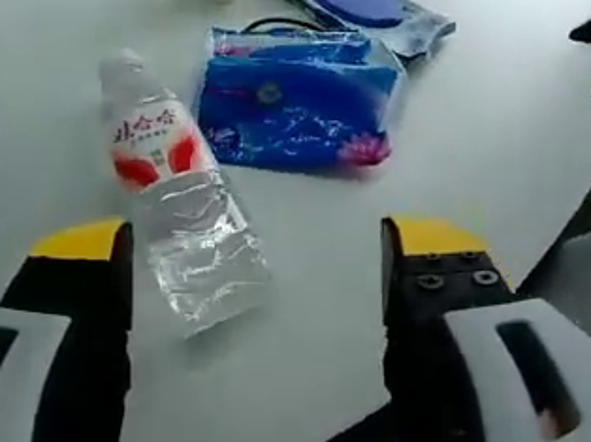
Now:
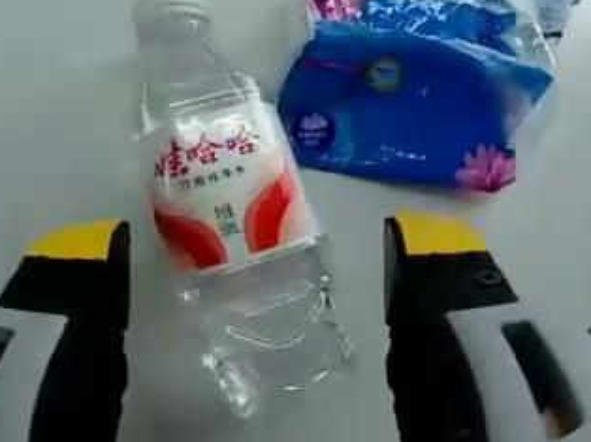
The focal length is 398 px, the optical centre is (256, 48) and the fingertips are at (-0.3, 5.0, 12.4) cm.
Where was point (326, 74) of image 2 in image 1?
[226, 98]
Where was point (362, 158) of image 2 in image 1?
[264, 154]
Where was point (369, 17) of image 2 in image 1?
[257, 61]
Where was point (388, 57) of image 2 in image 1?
[268, 80]
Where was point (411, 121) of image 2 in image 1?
[296, 122]
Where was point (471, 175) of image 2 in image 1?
[350, 154]
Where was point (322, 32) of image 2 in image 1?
[213, 64]
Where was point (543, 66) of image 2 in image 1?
[388, 67]
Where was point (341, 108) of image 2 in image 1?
[242, 120]
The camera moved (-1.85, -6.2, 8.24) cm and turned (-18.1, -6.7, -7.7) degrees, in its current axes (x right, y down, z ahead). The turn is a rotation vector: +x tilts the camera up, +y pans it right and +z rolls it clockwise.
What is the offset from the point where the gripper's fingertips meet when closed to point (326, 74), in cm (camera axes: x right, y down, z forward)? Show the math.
In image 1: (226, 98)
Lens distortion: small
Corrected for the turn = (226, 98) rotated by (18.1, 6.7, 7.7) degrees = (275, -30)
Shift in y = -30 − 74 = -104 px
Pixels from centre = -30 − 48 = -78 px
Depth = (focal length × move down − pixels from centre × move ahead) ÷ shift = (398 × (-6.2) − (-78) × 8.24) ÷ (-104) = (-2467.6 − (-642.72)) ÷ (-104) = -1824.88 ÷ (-104) = 17.5 cm
Right of the camera = (x − centre x) × depth ÷ focal length = (326 − 256) × 17.5 ÷ 398 = 3.1 cm
Down from the camera = (y − centre y) × depth ÷ focal length = (74 − 48) × 17.5 ÷ 398 = 1.1 cm
From the fingertips = (right, down, depth) − fingertips = (3.1, 1.1, 17.5) − (-0.3, 5.0, 12.4) = (3.4, -3.9, 5.1) cm
If I closed now, would that point be between the fingertips? no
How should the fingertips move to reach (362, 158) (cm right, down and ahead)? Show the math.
In image 1: (264, 154)
Lens distortion: small
Corrected for the turn = (264, 154) rotated by (18.1, 6.7, 7.7) degrees = (304, 30)
Shift in y = 30 − 158 = -128 px
Pixels from centre = 30 − 48 = -18 px
Depth = (focal length × move down − pixels from centre × move ahead) ÷ shift = (398 × (-6.2) − (-18) × 8.24) ÷ (-128) = (-2467.6 − (-148.32)) ÷ (-128) = -2319.28 ÷ (-128) = 18.1 cm
Right of the camera ≈ 5.1 cm
Down from the camera ≈ 5.3 cm
From the fingertips = (right, down, depth) − fingertips = (5.1, 5.3, 18.1) − (-0.3, 5.0, 12.4) = (5.4, 0.3, 5.7) cm
If I closed now, would that point be between the fingertips? no
